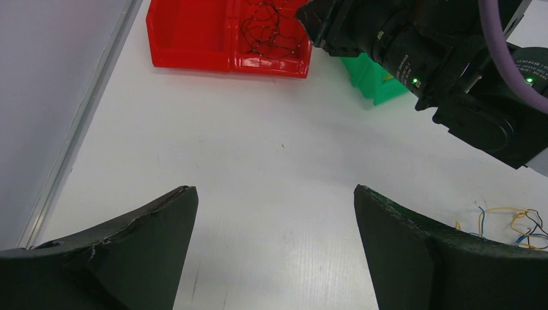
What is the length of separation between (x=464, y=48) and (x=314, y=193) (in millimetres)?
257

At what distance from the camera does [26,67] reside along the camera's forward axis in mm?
369

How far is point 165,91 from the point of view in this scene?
1.473 ft

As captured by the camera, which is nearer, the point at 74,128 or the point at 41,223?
the point at 41,223

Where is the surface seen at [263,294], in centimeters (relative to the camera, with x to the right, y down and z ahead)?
(-1.9, 17.4, 35.5)

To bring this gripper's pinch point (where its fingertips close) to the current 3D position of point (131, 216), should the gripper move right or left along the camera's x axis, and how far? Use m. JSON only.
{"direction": "left", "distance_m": 0.051}

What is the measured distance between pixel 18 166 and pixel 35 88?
0.359 feet

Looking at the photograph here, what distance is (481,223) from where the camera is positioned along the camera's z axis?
404 millimetres

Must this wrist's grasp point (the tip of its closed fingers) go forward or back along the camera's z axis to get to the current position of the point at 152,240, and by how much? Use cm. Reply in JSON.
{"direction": "back", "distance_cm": 5.1}

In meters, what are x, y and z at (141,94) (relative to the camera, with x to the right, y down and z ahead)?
(-0.218, -0.101, 0.445)

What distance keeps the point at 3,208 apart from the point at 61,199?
0.065m

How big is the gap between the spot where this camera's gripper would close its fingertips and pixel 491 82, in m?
0.173

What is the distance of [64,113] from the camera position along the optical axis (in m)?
0.441

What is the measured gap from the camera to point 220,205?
0.391 metres

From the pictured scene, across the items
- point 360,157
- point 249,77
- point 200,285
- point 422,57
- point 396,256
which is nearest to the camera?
point 396,256

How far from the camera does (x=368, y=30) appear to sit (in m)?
0.261

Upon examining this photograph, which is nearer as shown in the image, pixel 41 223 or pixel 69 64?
pixel 41 223

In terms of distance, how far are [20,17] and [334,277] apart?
0.521 meters

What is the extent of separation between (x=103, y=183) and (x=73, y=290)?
0.387 meters

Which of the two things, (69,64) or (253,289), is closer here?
(253,289)

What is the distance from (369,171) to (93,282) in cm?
39.9

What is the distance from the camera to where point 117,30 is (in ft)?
1.661

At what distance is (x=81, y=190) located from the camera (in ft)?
1.269

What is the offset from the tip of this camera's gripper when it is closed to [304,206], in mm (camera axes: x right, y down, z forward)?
(38, 50, 248)

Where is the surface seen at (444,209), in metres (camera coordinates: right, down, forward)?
(0.245, 0.075, 0.408)

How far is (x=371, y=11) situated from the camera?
258 millimetres

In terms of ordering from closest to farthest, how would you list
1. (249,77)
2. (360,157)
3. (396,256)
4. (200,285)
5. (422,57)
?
1. (396,256)
2. (422,57)
3. (200,285)
4. (360,157)
5. (249,77)
